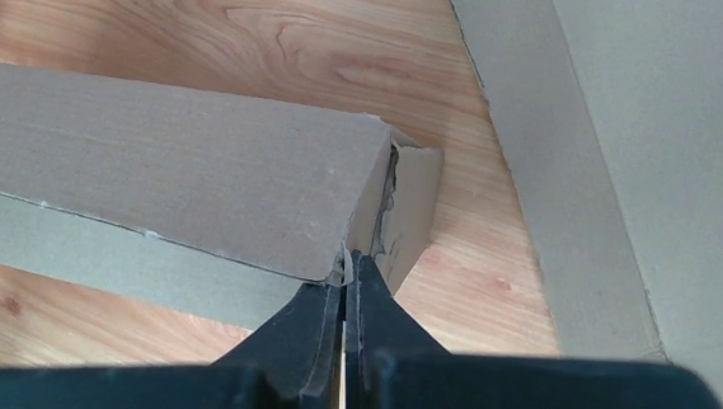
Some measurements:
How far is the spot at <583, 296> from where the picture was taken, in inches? 12.5 in
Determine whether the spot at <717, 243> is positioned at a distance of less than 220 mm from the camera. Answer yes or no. no
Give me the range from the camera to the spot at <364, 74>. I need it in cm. 33.6 cm
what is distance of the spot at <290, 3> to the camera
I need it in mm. 341 mm
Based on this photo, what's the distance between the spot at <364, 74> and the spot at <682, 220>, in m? 0.200 m
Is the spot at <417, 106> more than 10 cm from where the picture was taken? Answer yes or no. yes
